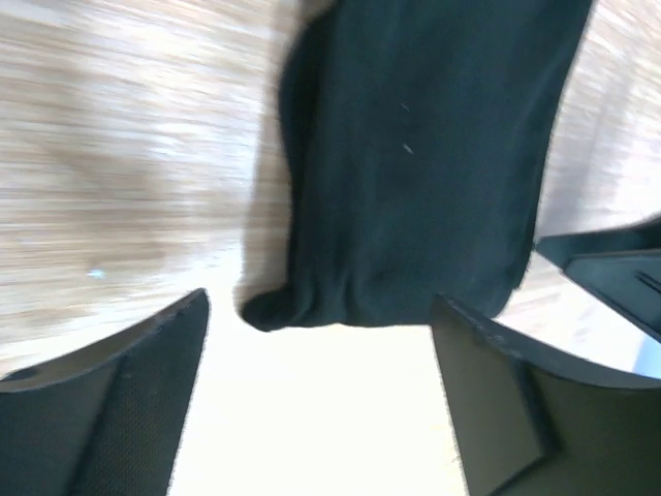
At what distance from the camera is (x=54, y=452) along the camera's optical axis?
2.49 inches

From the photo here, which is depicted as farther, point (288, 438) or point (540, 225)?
point (540, 225)

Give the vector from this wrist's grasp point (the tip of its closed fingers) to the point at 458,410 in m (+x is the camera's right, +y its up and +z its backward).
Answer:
(0.041, -0.029, 0.030)

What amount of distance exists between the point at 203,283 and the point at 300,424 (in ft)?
0.366

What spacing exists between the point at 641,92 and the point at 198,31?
38.9 cm

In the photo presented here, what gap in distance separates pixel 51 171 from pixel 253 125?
0.244ft

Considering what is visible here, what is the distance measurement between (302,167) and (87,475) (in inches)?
5.37

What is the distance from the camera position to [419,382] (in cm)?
29.4

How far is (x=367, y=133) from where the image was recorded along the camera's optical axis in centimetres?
17.7

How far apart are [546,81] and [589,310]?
305mm

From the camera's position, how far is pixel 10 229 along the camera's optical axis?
0.432 feet

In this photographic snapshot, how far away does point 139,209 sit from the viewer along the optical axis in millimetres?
152

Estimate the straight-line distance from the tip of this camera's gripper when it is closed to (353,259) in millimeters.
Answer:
44

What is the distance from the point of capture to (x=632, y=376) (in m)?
0.071

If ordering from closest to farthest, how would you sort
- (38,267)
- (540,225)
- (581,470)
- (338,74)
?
1. (581,470)
2. (38,267)
3. (338,74)
4. (540,225)

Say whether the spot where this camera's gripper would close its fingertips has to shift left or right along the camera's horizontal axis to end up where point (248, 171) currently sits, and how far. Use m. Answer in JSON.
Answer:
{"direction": "left", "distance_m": 0.032}

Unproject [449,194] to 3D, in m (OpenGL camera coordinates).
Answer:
(0.060, 0.028, -0.207)

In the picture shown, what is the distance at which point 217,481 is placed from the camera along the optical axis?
21.3 cm

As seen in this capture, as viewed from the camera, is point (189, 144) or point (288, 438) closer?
point (189, 144)

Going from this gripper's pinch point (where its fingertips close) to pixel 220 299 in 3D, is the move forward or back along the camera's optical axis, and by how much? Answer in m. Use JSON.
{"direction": "forward", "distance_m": 0.034}

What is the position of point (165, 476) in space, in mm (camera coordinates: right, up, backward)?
(-44, -61, -107)

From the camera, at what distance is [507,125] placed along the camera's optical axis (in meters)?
0.219

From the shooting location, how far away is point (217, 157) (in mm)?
163

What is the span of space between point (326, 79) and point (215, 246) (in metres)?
0.083

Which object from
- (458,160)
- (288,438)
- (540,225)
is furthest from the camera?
(540,225)

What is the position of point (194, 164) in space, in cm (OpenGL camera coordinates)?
(-5.4, 3.4, -15.9)
